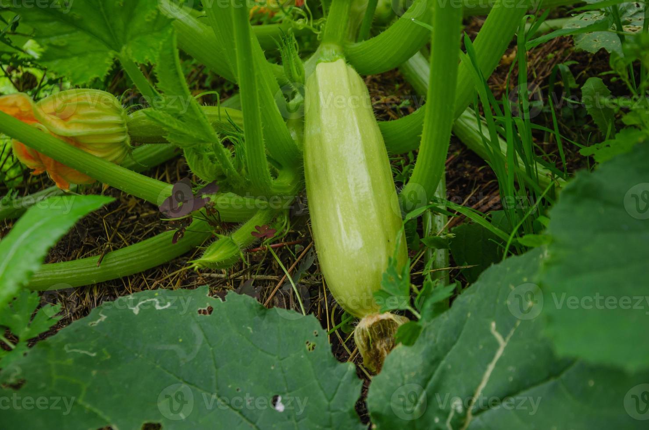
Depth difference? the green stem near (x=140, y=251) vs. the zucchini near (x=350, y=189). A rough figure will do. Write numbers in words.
nine centimetres

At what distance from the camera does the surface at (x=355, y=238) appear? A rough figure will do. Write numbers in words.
fifty-six centimetres

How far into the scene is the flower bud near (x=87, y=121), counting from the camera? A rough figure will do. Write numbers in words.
sixty-one centimetres

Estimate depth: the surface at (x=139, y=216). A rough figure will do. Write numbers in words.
seventy-three centimetres

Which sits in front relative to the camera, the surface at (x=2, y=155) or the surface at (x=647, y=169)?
the surface at (x=647, y=169)

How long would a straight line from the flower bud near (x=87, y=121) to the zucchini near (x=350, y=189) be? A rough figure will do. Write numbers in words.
twenty-one centimetres

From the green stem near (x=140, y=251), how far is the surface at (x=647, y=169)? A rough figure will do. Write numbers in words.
forty-one centimetres

